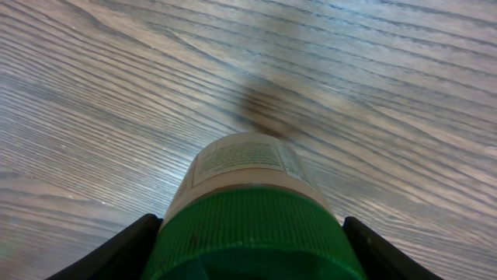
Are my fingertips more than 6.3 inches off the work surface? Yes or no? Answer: no
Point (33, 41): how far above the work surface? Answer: Its height is 0.0 inches.
